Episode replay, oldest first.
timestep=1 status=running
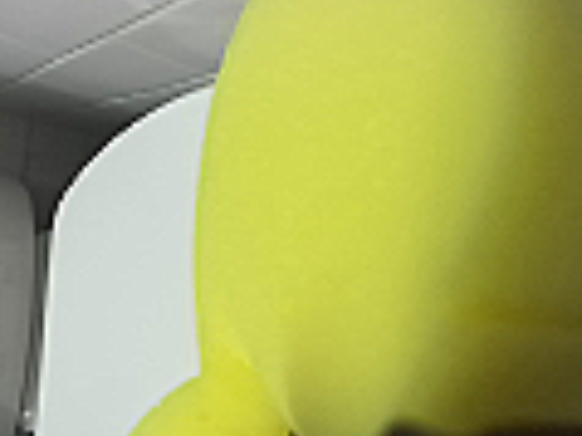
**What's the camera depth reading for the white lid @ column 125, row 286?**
approximately 294 millimeters

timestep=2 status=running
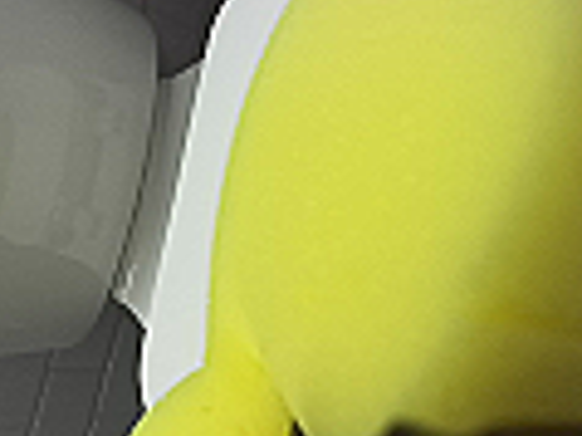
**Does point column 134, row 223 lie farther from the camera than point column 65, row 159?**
yes

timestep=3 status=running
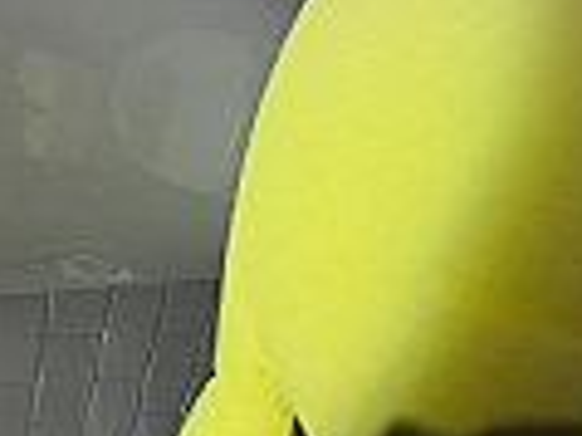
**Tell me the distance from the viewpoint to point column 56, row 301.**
approximately 582 millimeters

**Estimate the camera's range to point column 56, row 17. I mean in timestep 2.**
approximately 336 millimeters

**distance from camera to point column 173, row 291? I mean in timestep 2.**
approximately 270 millimeters

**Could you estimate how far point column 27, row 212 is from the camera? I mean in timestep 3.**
approximately 333 millimeters

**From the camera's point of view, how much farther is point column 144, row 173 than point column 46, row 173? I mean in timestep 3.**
approximately 50 millimeters

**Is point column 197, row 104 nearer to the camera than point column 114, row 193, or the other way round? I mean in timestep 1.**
point column 197, row 104

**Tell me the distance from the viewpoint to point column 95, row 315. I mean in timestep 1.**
approximately 313 millimeters

